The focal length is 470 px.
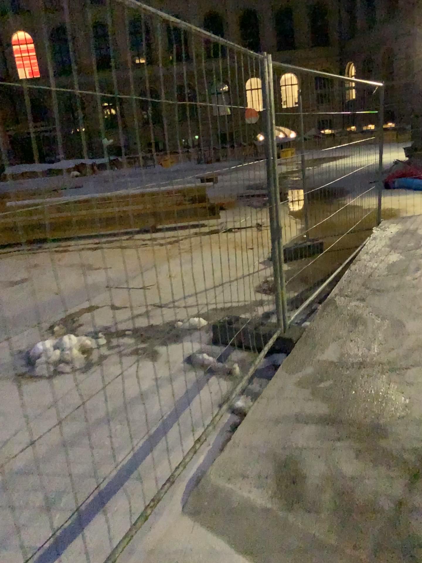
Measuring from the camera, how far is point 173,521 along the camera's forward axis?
1913 mm

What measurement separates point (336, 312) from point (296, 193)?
1.01 metres

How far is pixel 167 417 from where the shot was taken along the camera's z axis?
2113mm

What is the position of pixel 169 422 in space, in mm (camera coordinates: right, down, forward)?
(-183, 659, 2096)

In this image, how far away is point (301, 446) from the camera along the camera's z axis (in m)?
2.23

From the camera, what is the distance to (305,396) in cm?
262

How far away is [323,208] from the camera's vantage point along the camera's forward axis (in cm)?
406

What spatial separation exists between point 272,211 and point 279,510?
134cm

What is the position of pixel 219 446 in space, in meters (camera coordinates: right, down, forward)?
(0.05, 0.85, 2.31)

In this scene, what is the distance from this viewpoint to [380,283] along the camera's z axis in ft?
13.3

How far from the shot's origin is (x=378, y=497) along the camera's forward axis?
1.87 meters

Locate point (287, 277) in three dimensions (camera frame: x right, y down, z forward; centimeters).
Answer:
(57, 1, 341)

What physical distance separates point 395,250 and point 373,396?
2599 mm

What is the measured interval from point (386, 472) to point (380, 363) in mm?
953

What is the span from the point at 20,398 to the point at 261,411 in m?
1.23

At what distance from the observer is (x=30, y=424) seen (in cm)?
266

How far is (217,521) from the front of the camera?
187cm
